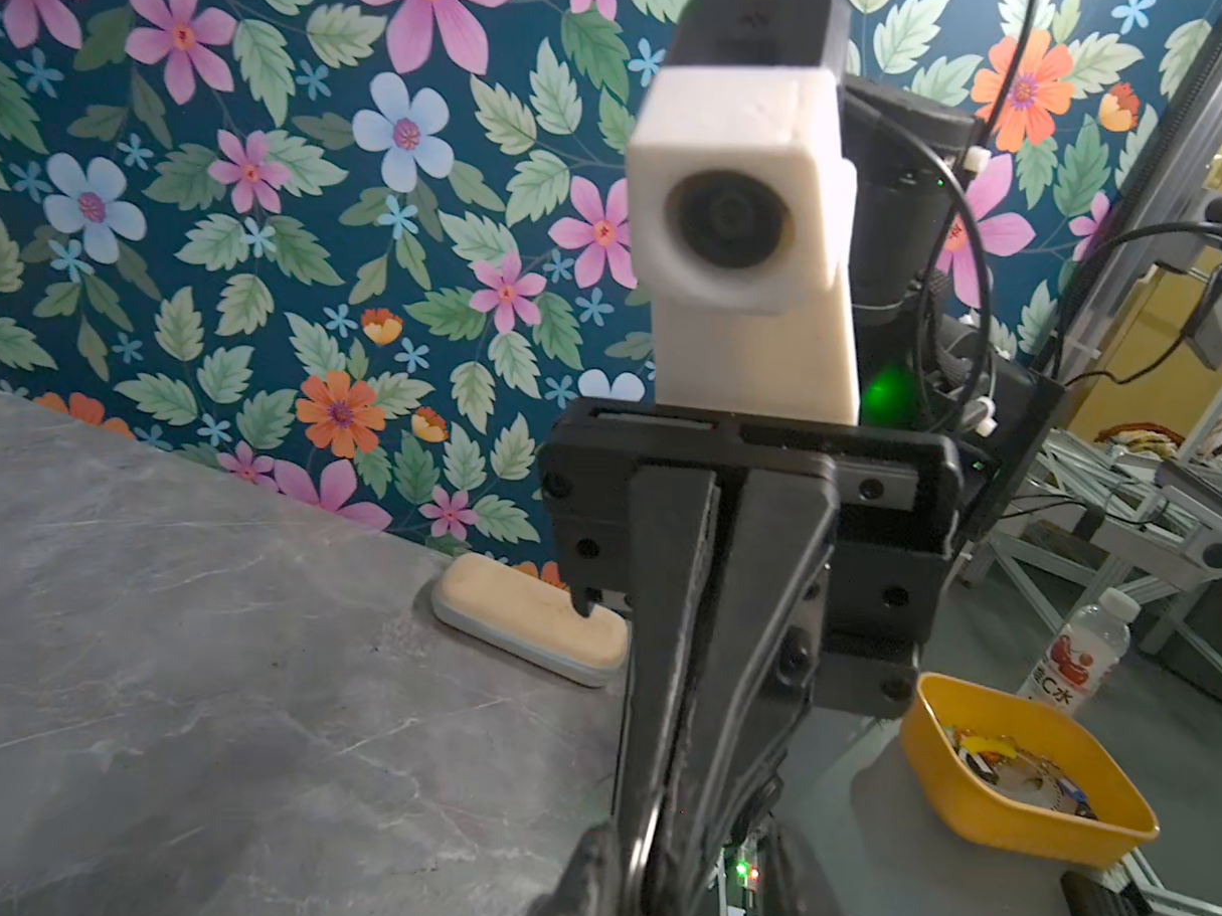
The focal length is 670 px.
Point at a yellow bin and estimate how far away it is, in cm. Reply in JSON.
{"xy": [1001, 823], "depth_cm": 61.0}
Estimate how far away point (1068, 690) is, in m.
0.80
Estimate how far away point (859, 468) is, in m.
0.16
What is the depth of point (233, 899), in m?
0.36
